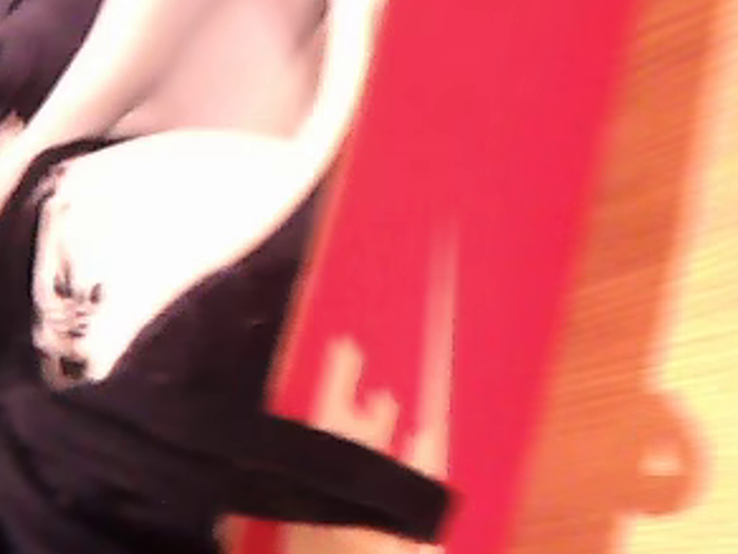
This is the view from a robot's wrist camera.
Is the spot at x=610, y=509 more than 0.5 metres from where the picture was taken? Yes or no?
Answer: no
